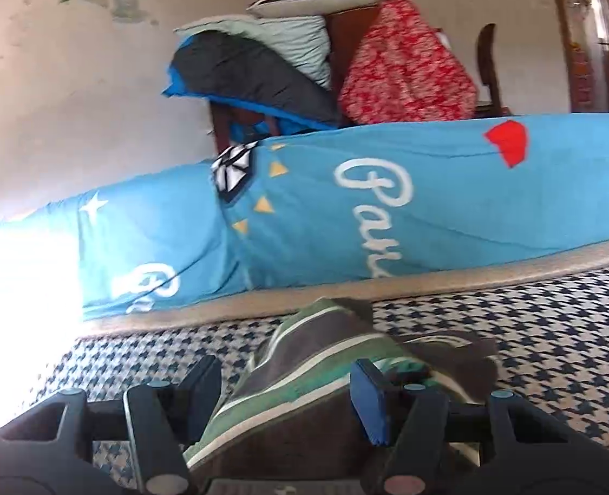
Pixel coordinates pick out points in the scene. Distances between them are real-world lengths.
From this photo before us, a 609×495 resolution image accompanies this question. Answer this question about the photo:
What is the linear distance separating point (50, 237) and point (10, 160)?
0.633 meters

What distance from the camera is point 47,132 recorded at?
0.999 metres

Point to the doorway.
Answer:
(591, 15)

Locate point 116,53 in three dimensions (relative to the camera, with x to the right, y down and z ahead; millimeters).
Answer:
(-663, -707, 1218)

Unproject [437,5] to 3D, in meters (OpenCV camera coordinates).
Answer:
(1.228, -2.214, 3.058)

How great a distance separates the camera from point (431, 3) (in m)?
3.077

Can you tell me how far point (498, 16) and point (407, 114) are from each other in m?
2.854

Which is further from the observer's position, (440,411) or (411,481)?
(440,411)

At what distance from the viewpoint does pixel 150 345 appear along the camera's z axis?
1.439 feet

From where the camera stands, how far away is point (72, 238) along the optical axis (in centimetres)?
50.1

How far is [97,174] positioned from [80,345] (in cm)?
89.3

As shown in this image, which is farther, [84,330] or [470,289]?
[84,330]

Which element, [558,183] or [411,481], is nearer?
[411,481]

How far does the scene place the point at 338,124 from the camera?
1.275 metres

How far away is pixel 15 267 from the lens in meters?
0.520

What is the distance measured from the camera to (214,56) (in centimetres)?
117.8

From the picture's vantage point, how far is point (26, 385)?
15.65 inches

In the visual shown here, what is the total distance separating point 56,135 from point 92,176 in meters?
0.193
